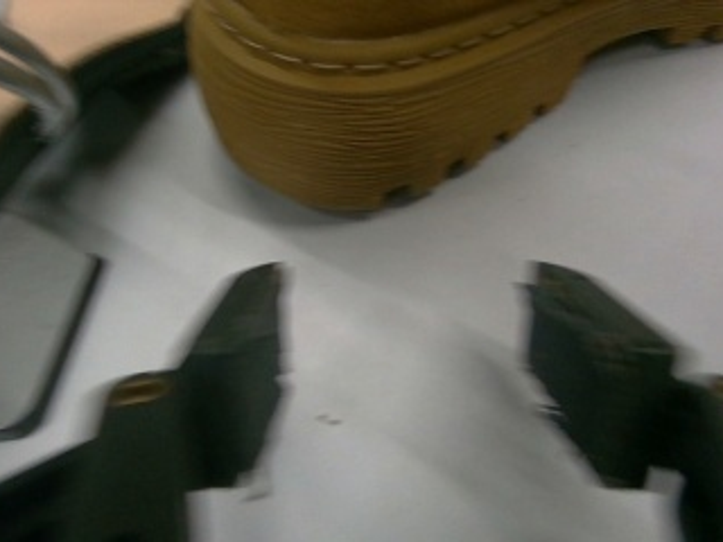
camera range to the point at (382, 464): 11 cm
camera range to the point at (638, 179): 14 cm
camera range to the point at (624, 28): 14 cm
camera range to the point at (141, 398): 6 cm
camera range to the point at (523, 245): 14 cm
